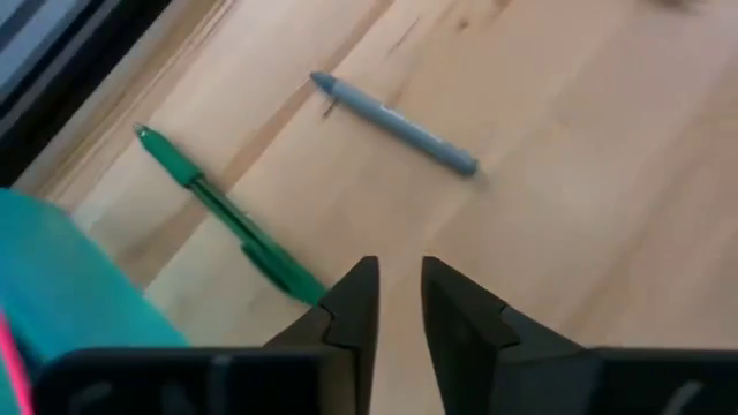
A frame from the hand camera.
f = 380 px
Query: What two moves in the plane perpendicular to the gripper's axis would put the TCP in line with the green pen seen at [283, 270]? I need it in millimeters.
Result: 51 millimeters left; 29 millimeters down
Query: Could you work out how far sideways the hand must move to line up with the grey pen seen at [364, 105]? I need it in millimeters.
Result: 14 millimeters left
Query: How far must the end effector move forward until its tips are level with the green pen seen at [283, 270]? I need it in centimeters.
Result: 5.6 centimeters
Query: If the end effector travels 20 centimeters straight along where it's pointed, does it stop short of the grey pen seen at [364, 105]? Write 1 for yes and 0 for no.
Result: 0
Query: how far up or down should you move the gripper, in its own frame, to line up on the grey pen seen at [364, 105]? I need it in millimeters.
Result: 42 millimeters up
